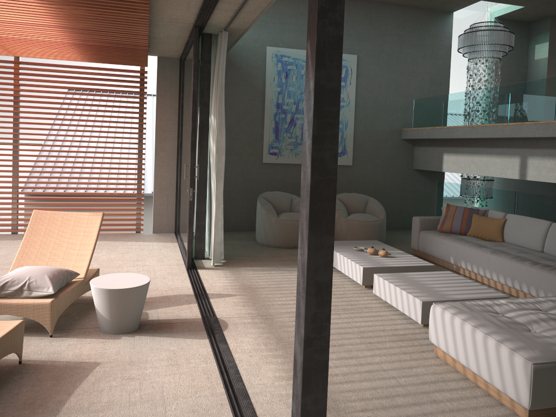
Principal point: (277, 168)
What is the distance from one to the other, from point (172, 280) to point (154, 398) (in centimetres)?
252

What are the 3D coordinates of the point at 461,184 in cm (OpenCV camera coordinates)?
(334, 30, 871)

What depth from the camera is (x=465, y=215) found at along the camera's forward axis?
21.9 feet

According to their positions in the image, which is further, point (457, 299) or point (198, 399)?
point (457, 299)

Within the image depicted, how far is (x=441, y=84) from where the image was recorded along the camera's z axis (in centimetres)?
944

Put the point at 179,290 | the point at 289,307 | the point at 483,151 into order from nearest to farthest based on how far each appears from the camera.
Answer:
the point at 289,307, the point at 179,290, the point at 483,151

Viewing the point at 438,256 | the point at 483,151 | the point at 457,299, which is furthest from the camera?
the point at 483,151

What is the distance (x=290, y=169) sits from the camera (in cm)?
870

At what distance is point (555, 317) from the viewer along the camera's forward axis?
336 cm

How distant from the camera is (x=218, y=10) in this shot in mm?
5099

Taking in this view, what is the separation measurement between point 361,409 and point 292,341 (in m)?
1.03

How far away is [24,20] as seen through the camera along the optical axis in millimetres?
5107

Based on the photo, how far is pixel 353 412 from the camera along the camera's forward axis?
2.78 m

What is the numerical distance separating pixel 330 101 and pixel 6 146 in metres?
15.8

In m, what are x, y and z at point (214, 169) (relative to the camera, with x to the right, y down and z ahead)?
(-0.80, 0.01, 6.08)

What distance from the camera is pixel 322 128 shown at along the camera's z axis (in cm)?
203

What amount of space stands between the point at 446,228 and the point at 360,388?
412cm

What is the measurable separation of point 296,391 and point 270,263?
164 inches

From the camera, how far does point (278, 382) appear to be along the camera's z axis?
3101mm

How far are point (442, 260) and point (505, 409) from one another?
3650mm

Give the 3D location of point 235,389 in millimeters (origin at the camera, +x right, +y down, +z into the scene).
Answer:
(-265, 1377, 2986)

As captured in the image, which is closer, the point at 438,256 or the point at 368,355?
the point at 368,355
